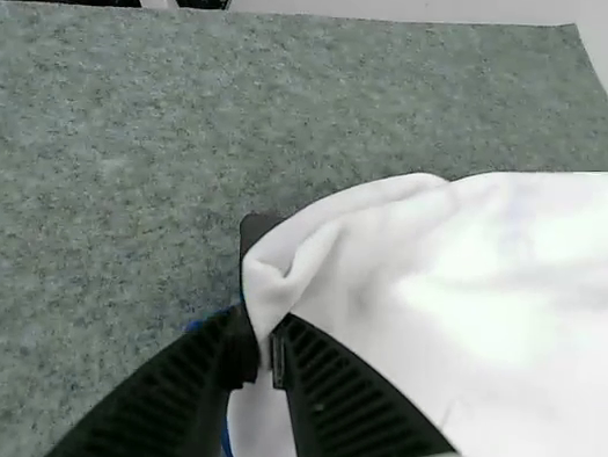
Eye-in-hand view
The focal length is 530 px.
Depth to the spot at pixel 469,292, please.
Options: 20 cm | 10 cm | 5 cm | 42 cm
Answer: 20 cm
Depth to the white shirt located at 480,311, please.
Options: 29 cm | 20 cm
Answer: 20 cm
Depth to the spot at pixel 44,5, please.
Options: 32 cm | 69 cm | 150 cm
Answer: 32 cm
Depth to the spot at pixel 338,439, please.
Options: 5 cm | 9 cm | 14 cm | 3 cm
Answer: 9 cm
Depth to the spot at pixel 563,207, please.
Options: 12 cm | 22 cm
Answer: 22 cm
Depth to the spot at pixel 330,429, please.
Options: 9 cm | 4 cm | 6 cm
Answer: 9 cm
